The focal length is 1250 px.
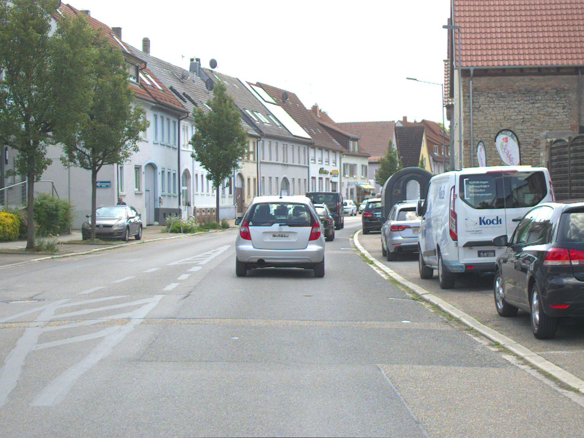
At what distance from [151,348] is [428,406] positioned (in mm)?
4093

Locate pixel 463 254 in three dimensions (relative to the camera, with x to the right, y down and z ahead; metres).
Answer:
(2.77, 0.56, 20.20)

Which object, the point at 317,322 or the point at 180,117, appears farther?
the point at 180,117

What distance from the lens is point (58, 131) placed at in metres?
39.8

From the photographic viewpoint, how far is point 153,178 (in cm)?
6593

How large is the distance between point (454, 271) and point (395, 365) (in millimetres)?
8976

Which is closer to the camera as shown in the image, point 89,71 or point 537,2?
point 89,71

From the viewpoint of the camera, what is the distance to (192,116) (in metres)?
75.6

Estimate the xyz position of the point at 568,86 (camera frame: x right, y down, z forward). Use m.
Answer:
(11.87, -5.66, 53.79)

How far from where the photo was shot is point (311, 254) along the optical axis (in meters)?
23.7

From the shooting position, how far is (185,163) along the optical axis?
74.0 metres

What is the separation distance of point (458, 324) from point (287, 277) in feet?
31.0

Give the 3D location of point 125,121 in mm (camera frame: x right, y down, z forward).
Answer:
(-6152, -3561, 46058)

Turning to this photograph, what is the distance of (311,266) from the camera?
23811 mm

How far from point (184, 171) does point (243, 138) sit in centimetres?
421

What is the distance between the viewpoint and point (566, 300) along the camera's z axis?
13.0 meters

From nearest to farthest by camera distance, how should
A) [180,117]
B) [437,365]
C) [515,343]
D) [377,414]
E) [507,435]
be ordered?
[507,435] → [377,414] → [437,365] → [515,343] → [180,117]

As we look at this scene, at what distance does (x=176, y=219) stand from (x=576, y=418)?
179ft

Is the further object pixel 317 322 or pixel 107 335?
pixel 317 322

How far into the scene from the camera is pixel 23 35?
3838cm

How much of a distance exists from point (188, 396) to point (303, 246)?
14222 millimetres

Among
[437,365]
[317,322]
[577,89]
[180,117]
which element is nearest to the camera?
[437,365]

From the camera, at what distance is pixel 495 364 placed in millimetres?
12181
